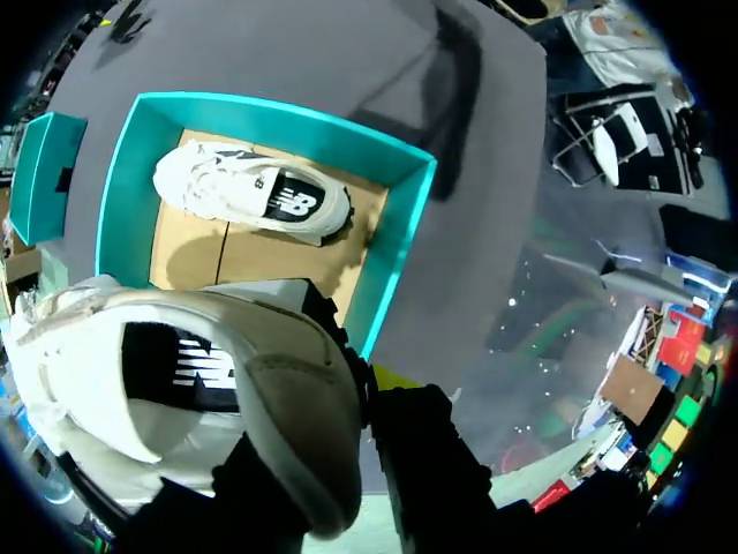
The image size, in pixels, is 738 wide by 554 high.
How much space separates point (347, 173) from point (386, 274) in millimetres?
171

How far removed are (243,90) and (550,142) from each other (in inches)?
72.61

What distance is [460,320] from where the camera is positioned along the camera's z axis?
0.412 meters

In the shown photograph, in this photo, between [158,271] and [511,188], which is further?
[511,188]

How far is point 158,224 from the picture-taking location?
29.6 cm

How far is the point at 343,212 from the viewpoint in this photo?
24.2cm

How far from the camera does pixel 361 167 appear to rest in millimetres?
287

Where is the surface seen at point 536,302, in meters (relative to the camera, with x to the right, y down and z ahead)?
(1.211, 0.185, 1.352)

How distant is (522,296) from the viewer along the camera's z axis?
1.316m

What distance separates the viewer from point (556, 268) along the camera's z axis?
133.0 cm

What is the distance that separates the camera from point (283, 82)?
282mm

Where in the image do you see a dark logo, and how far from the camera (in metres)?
(296, 201), 0.281 metres

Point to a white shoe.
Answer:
[174,387]

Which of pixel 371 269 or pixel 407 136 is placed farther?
pixel 407 136

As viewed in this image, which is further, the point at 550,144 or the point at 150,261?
the point at 550,144

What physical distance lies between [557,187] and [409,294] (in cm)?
165.4

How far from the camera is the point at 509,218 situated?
1.256ft

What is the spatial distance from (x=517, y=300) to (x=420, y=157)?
147.6 centimetres

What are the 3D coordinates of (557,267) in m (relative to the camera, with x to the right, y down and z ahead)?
(1.414, -0.063, 1.330)
